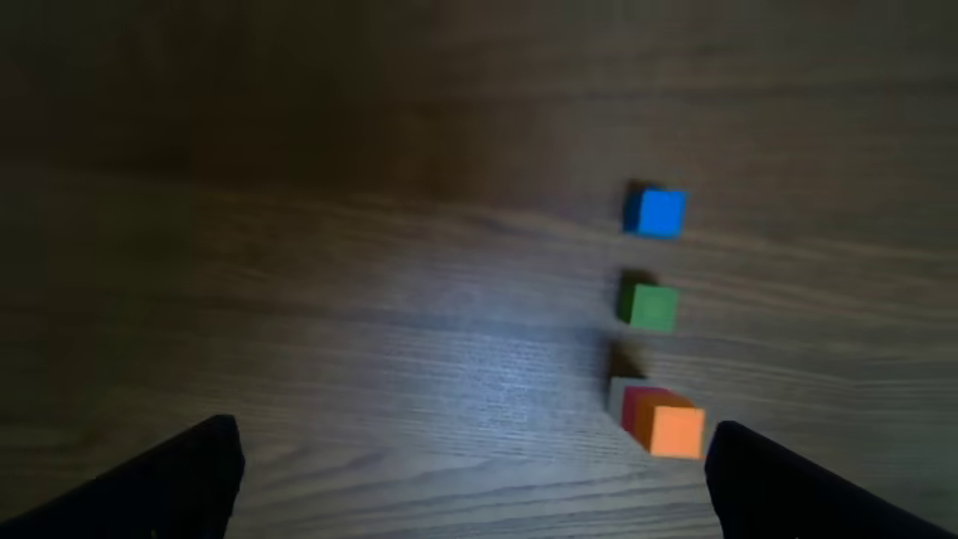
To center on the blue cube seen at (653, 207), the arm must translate right.
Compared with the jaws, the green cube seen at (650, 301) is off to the right.
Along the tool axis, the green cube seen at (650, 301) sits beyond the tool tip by one hundred eighty-eight millimetres.
